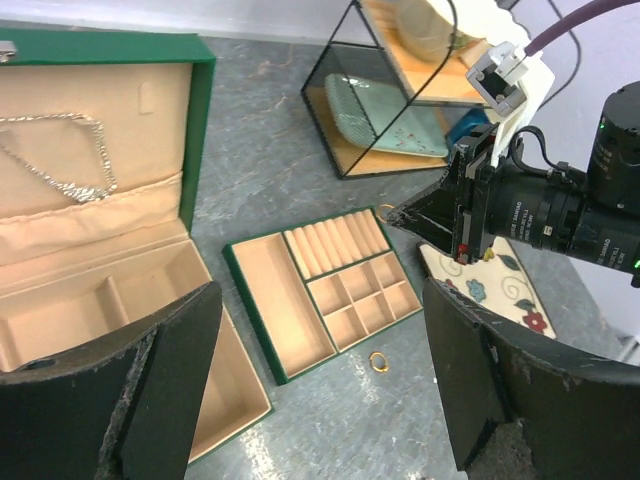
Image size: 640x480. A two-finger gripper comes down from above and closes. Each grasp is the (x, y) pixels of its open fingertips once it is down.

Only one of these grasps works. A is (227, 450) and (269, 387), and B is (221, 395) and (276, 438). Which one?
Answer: B

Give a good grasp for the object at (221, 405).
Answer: [[174, 449], [266, 388]]

